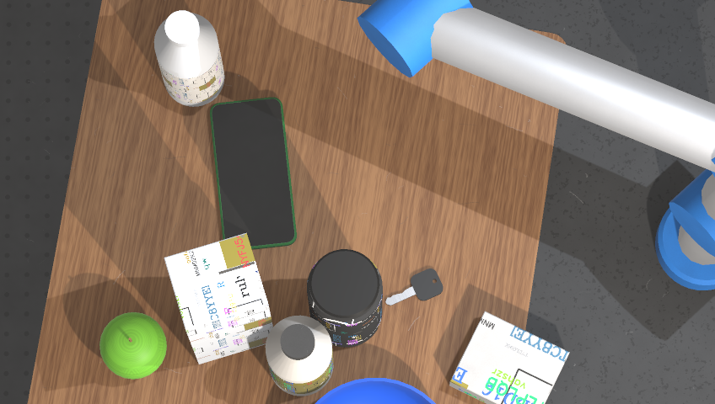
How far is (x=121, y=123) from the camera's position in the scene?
2778mm

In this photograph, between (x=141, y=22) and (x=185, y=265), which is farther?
(x=141, y=22)

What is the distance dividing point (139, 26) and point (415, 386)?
16.80 inches

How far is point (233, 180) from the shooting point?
2.76 m

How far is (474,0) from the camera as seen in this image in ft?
9.19

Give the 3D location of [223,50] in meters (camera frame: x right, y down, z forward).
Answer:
(-0.126, -0.142, 2.791)

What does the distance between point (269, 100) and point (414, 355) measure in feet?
0.90

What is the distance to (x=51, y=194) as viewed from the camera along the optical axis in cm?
349.8

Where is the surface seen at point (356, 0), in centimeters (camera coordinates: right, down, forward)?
(-0.1, -18.9, 280.1)

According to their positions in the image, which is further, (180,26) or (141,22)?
(141,22)

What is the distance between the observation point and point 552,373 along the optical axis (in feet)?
8.85

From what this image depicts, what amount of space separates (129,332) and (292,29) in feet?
1.09

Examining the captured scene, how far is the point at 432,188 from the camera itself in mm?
2763

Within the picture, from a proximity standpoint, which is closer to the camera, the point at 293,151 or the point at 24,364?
the point at 293,151

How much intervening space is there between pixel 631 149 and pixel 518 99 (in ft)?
0.38

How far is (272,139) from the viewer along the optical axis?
2.77 m

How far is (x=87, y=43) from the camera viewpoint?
353.5 centimetres
